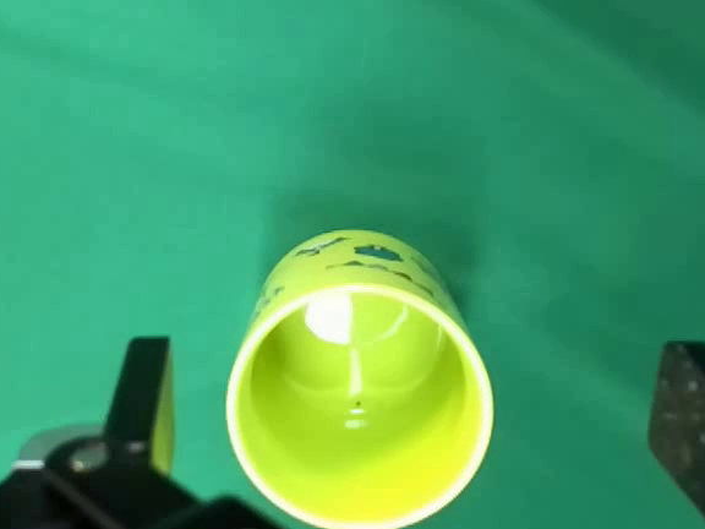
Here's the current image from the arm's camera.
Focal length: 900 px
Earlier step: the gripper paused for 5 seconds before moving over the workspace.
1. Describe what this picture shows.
A shiny yellow-green cup with dark markings on its outside sits on a green surface, with dark gripper parts visible at the left and right edges.
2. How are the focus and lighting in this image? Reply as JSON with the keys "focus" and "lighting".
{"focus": "slightly soft", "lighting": "bright, with glare and soft shadows"}
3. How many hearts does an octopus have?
Three hearts
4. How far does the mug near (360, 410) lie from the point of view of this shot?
around 371 millimeters
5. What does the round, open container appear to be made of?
It looks like glazed ceramic or glossy plastic.
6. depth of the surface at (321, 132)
around 364 millimeters
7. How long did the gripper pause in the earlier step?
It paused for 5 seconds.
